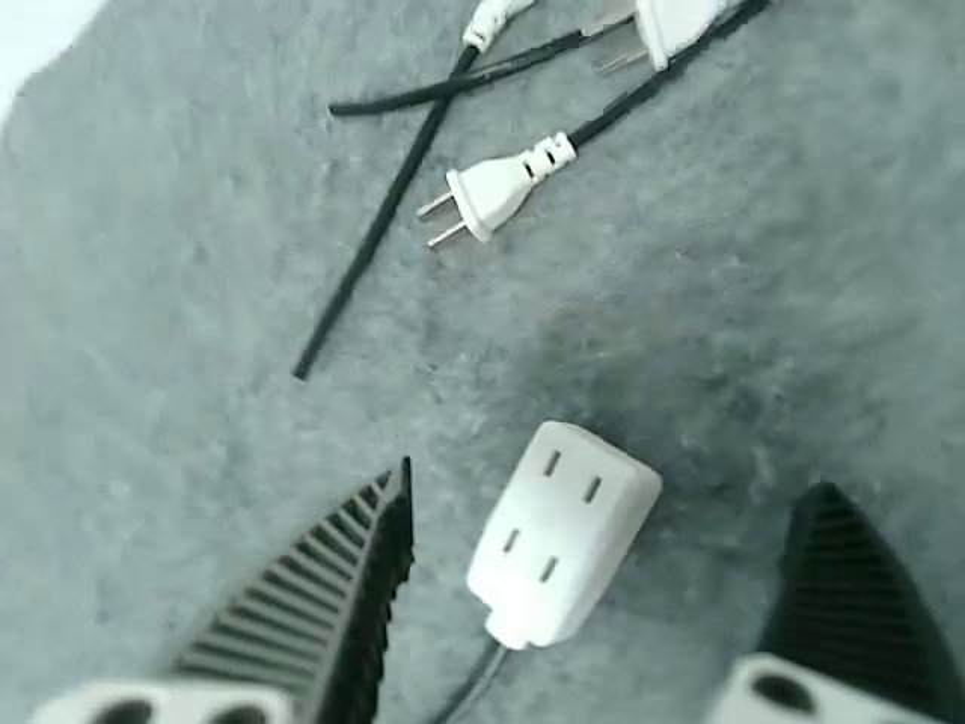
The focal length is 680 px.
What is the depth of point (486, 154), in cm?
23.2
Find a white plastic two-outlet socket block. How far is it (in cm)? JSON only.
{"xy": [560, 528], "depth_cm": 16.4}
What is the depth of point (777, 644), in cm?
8.3
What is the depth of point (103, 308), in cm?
30.9
